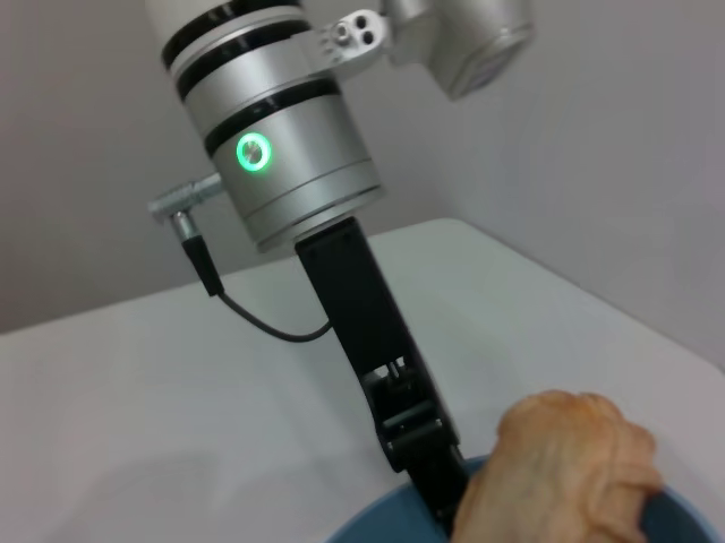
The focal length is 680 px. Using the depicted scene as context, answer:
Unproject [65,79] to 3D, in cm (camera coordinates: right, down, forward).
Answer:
(-36.1, -22.9, 81.9)

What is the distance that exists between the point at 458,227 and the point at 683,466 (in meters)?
0.420

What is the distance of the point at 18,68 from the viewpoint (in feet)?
2.655

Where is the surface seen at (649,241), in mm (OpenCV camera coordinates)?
(222, -25, 550)

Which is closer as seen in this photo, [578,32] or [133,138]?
[578,32]

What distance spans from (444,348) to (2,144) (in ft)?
2.071

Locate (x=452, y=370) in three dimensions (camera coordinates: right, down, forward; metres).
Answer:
(0.066, 0.079, 0.552)

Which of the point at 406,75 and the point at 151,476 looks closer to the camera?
the point at 151,476

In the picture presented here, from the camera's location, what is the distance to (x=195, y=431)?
0.518 metres

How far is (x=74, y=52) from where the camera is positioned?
0.803 meters

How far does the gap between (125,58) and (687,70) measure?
24.20 inches

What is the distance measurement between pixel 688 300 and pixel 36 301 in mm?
855

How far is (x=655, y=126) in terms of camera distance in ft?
1.674

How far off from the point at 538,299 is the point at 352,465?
26.8cm

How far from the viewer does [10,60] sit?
0.806m

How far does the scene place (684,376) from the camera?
52.1cm

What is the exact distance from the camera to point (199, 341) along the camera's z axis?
63.7 centimetres

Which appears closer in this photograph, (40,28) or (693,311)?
(693,311)

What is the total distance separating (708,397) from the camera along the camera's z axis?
0.497 meters

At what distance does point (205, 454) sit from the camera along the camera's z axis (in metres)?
0.492

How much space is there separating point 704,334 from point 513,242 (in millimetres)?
235
